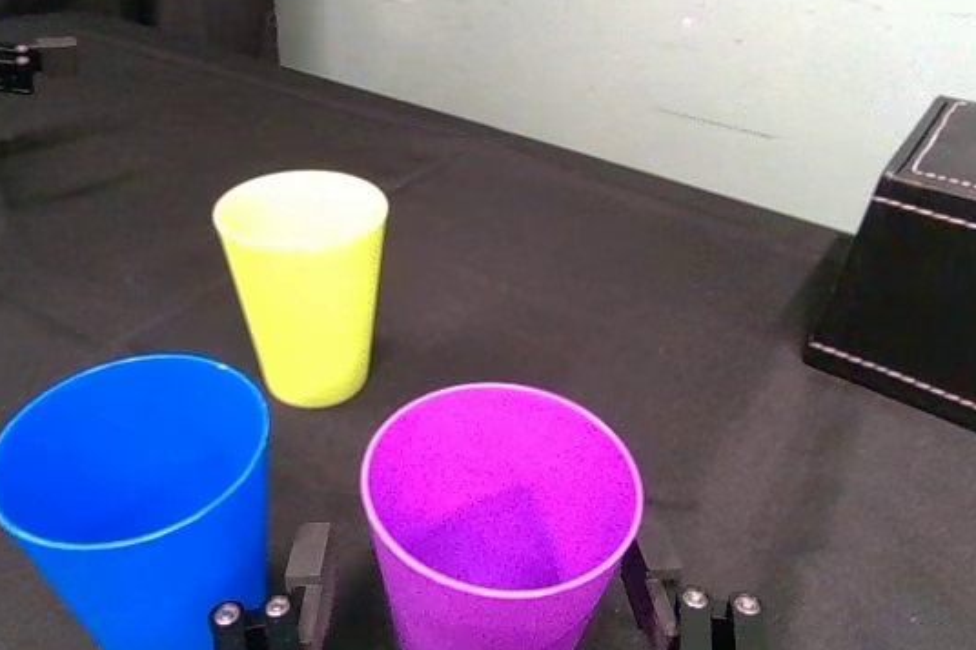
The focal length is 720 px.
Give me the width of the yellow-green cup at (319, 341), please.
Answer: ~53 millimeters
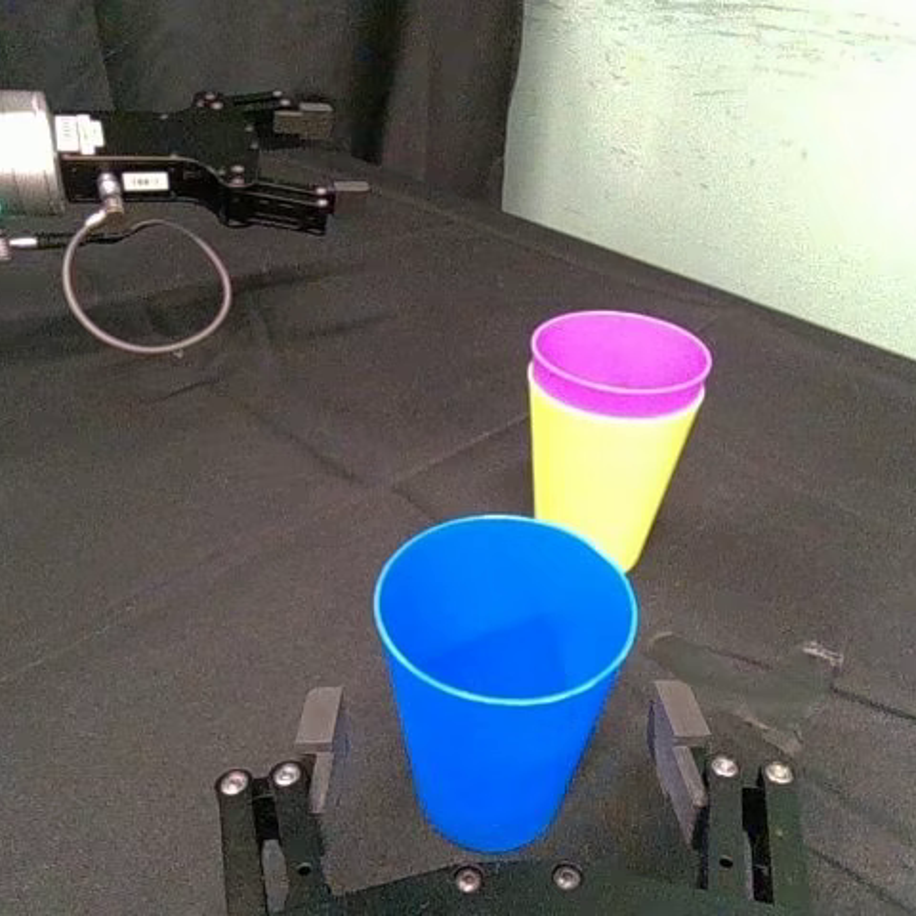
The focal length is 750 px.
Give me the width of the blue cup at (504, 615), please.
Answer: ~56 millimeters
